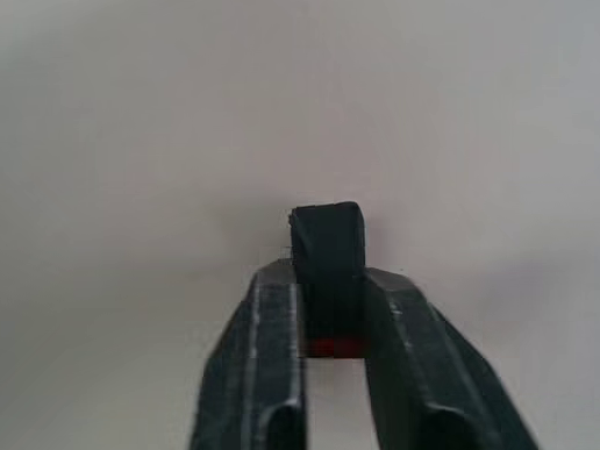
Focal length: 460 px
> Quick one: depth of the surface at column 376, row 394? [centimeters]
around 7.9 cm
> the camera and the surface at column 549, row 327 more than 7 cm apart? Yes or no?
yes
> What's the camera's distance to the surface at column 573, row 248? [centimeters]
around 10.9 cm
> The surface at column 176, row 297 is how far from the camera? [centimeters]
around 10.2 cm
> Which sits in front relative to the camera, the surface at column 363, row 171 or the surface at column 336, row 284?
the surface at column 336, row 284
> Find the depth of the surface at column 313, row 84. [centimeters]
around 11.6 cm
